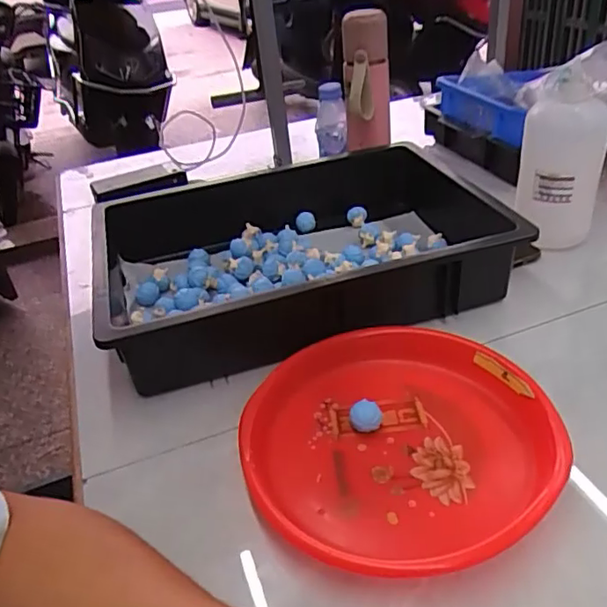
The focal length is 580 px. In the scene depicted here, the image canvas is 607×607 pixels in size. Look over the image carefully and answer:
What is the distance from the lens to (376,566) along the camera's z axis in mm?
375

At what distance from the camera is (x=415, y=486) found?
45.4 centimetres

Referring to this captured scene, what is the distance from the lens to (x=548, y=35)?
235.9 cm

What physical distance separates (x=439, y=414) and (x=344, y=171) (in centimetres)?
40.0

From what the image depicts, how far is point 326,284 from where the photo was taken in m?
0.546

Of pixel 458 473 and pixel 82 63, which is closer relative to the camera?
pixel 458 473

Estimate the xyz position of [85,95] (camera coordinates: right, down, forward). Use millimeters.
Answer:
(-928, -886, 2454)

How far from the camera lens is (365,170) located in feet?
2.594

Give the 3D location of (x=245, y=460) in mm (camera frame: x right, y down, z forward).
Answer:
(-45, 124, 455)

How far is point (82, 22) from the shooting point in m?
2.321

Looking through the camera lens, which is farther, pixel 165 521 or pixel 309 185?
pixel 309 185

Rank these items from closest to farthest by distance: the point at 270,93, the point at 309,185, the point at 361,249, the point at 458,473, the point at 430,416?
the point at 458,473 → the point at 430,416 → the point at 361,249 → the point at 309,185 → the point at 270,93

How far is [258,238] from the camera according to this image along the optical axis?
0.756 m

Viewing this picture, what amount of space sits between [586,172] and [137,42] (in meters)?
2.291

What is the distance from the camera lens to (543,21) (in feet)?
7.939

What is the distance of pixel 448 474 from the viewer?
0.460 m

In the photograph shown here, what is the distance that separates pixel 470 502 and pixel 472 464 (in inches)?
1.67

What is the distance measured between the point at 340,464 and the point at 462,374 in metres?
0.148

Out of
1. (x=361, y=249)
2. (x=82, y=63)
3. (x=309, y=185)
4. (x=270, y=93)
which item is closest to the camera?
(x=361, y=249)

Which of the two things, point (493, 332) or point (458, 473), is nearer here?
point (458, 473)

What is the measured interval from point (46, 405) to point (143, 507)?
51.70 inches

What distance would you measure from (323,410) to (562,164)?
0.395 metres

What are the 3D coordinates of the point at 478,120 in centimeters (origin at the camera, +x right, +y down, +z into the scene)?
(28.0, -29.5, 92.5)
